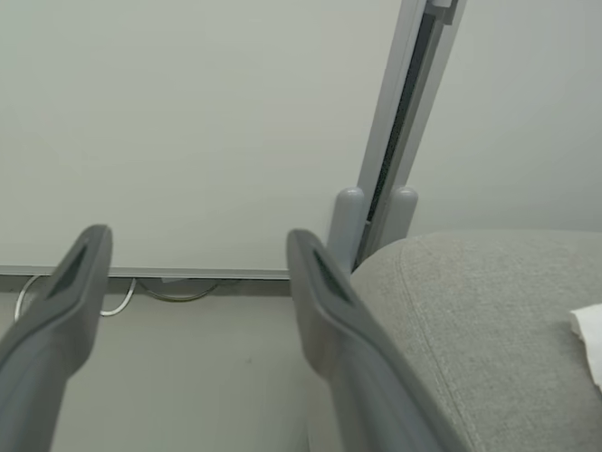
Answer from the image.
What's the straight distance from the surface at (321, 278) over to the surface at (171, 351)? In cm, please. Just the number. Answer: 64.8
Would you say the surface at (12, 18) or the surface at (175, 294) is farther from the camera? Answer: surface at (175, 294)
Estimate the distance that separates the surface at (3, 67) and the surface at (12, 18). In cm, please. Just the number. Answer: 6.2
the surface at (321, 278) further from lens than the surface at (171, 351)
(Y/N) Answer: N
